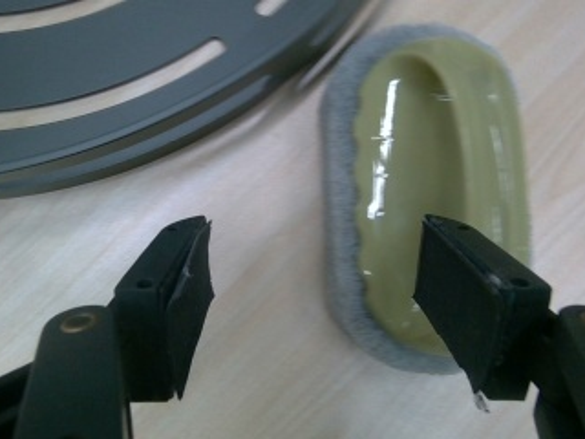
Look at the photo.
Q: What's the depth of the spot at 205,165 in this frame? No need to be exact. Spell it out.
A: Seven inches.
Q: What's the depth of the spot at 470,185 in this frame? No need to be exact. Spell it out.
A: Five inches.
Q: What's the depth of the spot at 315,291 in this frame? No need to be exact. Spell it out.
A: Seven inches.
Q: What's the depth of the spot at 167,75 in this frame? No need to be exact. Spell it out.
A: Six inches.
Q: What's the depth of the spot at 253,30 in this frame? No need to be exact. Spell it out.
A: Seven inches.
